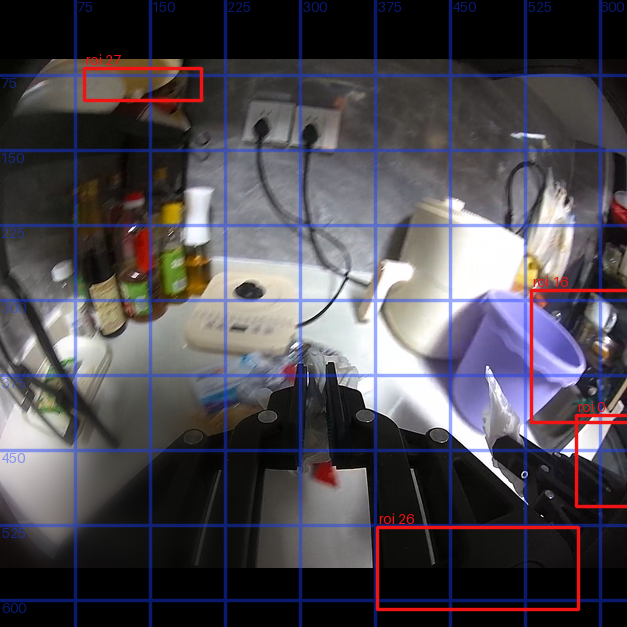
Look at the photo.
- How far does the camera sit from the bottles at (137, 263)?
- 303 millimetres.
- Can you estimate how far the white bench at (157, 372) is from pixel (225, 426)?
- 163 millimetres.
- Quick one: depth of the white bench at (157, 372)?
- 275 millimetres.
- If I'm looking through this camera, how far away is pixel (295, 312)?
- 409 millimetres.
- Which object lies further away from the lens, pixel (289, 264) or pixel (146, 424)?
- Pixel (289, 264).
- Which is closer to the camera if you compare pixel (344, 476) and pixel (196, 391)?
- Pixel (344, 476).
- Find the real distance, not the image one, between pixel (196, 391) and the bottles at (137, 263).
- 230 millimetres.
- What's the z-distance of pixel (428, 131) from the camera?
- 366 millimetres.
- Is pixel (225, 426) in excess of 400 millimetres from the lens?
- No.
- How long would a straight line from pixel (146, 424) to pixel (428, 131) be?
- 700 millimetres.
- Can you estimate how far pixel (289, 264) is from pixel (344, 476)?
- 423 millimetres.
